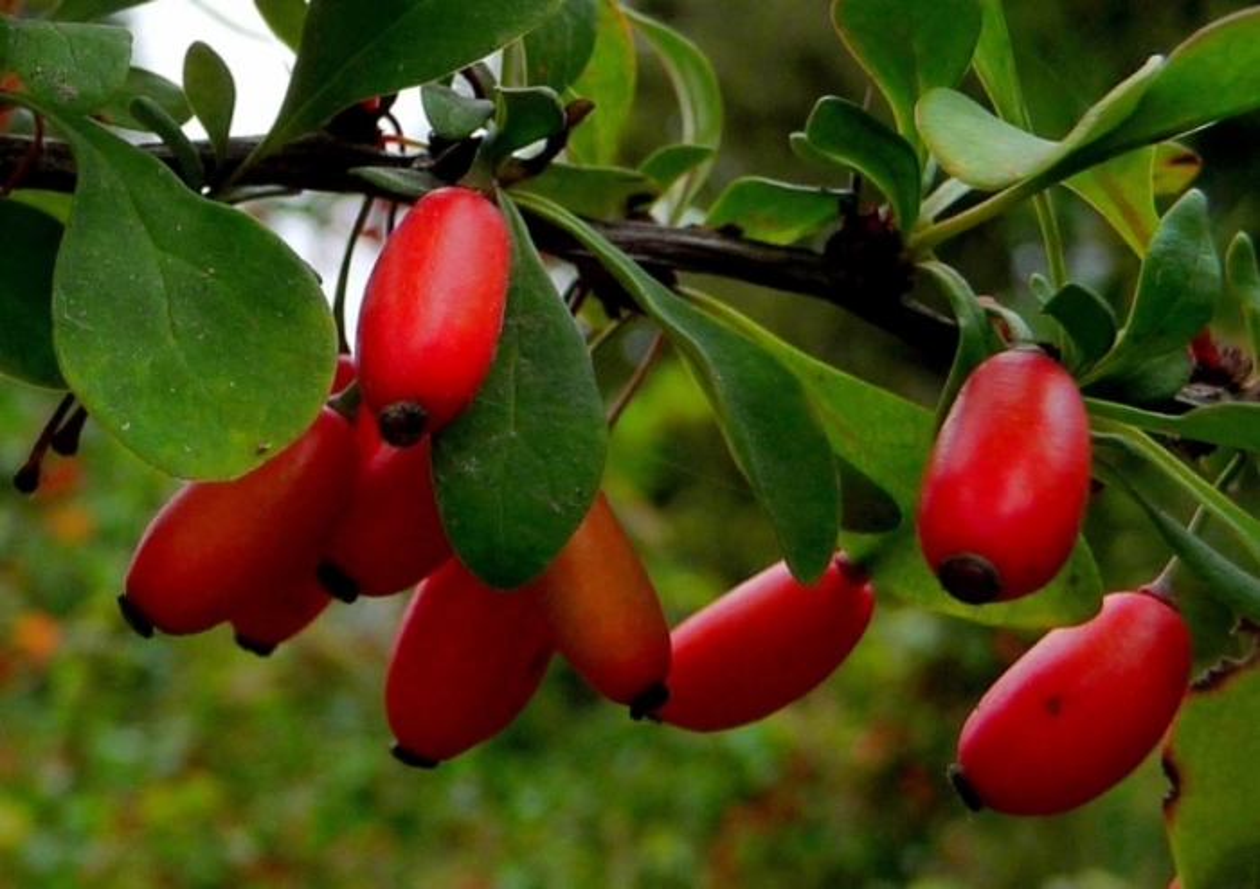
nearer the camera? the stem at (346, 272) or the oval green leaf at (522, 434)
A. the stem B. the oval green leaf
B
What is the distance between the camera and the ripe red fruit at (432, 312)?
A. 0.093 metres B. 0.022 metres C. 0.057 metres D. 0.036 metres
A
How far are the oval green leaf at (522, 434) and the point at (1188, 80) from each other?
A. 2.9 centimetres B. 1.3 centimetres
A
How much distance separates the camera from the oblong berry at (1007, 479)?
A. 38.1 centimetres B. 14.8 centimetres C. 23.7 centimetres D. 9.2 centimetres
D
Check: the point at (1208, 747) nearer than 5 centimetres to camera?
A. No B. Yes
A
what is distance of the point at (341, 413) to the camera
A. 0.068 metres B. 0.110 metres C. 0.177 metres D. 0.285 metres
B
